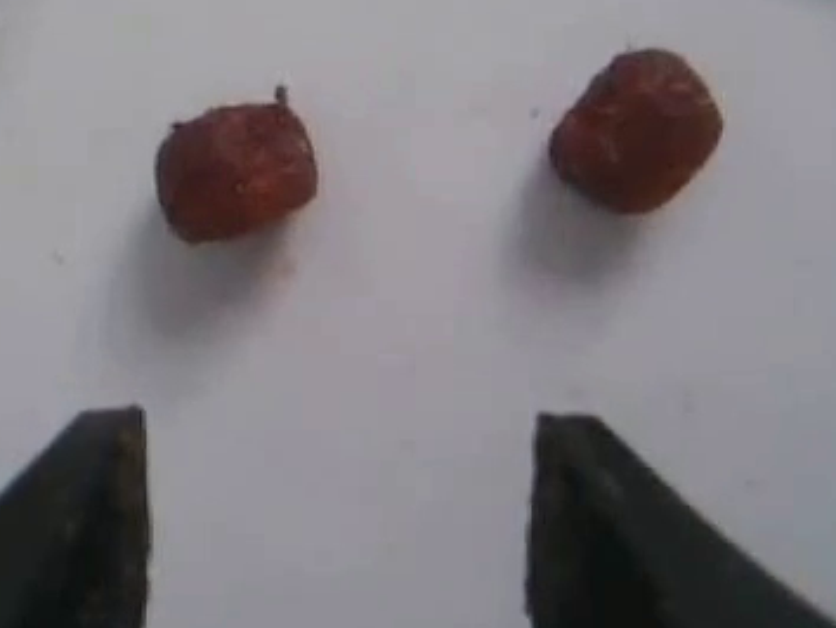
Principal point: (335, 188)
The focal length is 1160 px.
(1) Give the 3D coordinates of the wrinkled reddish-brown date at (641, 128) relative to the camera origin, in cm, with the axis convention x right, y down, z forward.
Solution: (4.6, -0.9, 17.4)
